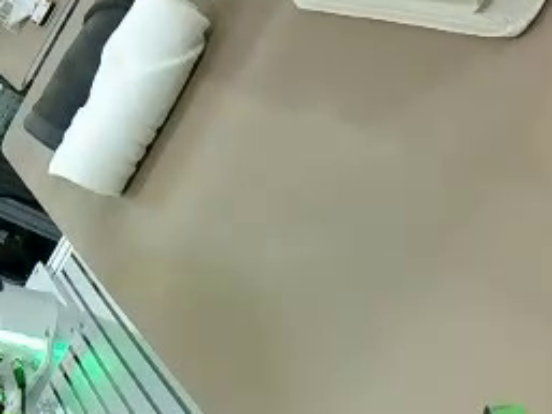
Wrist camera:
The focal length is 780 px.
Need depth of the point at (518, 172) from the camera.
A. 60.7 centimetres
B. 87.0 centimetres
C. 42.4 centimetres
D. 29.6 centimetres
C

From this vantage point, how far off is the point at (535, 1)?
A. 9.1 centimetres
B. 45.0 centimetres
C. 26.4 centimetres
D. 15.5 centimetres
B

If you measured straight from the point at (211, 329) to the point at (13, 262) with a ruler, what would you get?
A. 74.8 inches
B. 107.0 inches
A

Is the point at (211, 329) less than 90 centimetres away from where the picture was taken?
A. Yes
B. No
A

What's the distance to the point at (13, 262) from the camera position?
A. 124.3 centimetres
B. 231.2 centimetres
B

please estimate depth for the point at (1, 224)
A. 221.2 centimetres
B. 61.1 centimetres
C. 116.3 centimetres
A

